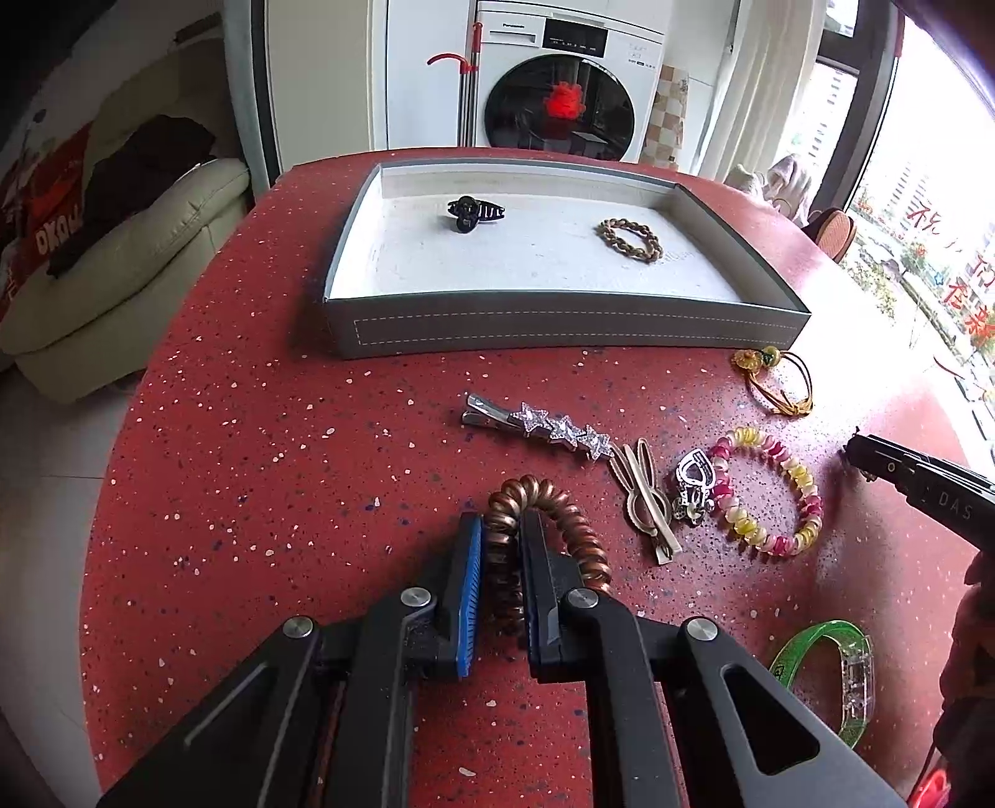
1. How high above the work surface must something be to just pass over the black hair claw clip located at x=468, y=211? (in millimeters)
Its top is 20 millimeters up.
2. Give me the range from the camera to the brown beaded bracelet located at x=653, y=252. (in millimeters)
I'd say 242 millimeters.
